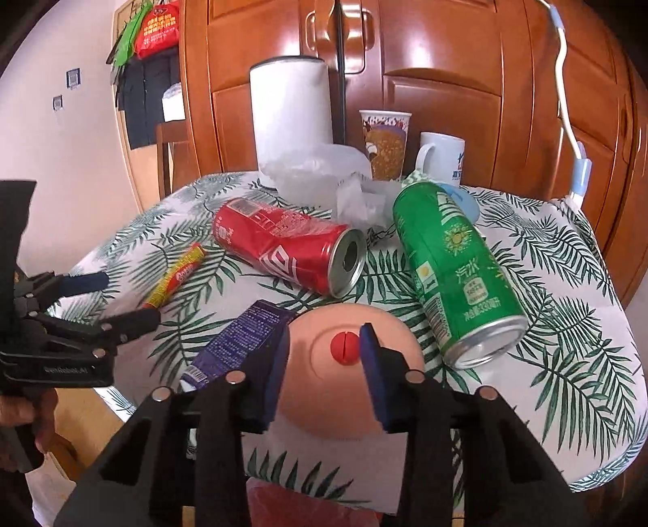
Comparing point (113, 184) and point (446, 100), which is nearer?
point (446, 100)

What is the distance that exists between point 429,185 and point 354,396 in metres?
0.168

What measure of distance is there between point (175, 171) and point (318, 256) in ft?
3.201

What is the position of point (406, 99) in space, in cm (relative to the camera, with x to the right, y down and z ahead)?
(15.6, -31.1, 36.1)

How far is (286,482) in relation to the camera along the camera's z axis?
0.297 ft

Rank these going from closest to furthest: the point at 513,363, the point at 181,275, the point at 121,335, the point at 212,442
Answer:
the point at 212,442 < the point at 121,335 < the point at 513,363 < the point at 181,275

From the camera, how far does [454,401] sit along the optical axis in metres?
0.066

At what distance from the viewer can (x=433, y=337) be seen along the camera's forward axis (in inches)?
6.18

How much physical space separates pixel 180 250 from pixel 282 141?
0.749 feet

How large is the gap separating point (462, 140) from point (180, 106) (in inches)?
38.38

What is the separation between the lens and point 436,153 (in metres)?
0.343

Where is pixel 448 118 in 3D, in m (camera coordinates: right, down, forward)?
(0.237, -0.280, 0.357)

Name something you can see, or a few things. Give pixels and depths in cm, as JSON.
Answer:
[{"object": "purple wrapper", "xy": [243, 344], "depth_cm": 15.2}, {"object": "green can", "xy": [458, 275], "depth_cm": 13.2}, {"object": "small red knob", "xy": [344, 352], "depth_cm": 13.2}]

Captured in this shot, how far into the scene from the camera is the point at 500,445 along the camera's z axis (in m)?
0.041

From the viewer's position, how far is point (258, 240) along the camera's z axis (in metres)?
0.197

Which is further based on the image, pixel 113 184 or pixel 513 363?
pixel 113 184

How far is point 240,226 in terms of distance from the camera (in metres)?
0.208

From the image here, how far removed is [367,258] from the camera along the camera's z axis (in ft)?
0.763
